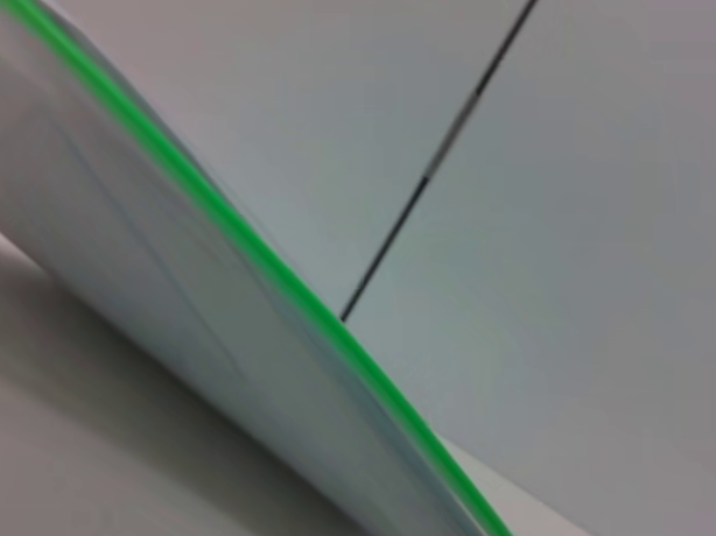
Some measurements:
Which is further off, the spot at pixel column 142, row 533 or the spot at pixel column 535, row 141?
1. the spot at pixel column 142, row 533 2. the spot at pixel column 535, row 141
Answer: 2
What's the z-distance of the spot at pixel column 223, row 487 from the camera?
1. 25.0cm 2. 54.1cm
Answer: 1
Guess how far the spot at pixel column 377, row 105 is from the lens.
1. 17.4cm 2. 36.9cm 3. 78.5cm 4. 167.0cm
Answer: 2
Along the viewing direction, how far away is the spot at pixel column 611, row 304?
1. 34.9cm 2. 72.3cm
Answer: 1
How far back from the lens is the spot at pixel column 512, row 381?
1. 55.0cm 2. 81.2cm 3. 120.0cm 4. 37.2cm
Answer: 4
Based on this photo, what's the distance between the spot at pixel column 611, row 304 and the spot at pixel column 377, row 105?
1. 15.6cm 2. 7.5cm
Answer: 1
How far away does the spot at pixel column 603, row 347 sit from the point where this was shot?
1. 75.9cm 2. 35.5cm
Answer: 2
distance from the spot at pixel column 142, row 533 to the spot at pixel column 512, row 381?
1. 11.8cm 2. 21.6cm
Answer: 2
